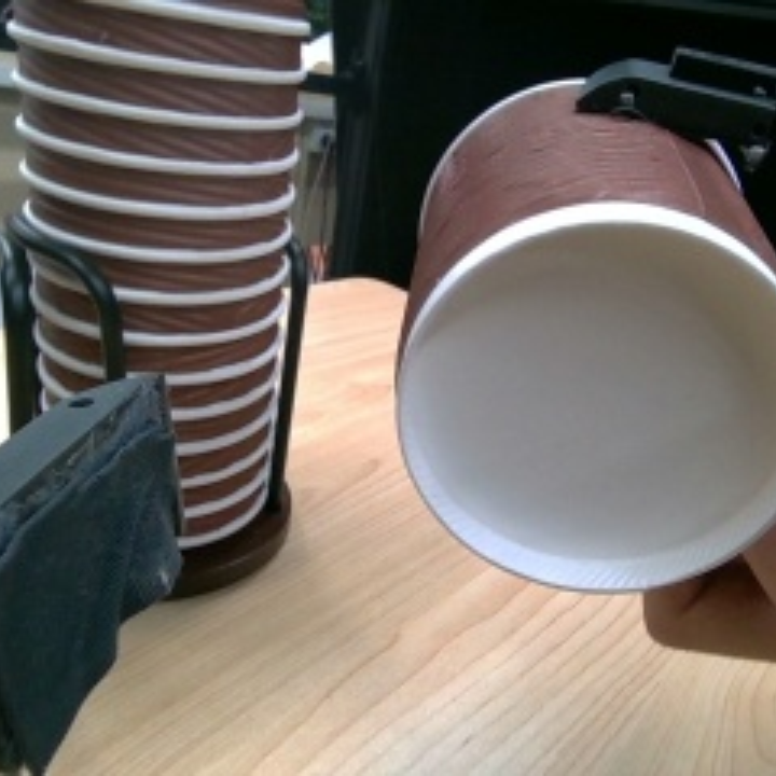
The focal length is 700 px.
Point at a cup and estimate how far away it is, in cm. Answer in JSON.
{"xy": [612, 376], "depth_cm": 11.1}
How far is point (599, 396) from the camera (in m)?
0.112
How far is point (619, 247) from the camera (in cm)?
10.0
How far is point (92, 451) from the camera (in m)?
0.073
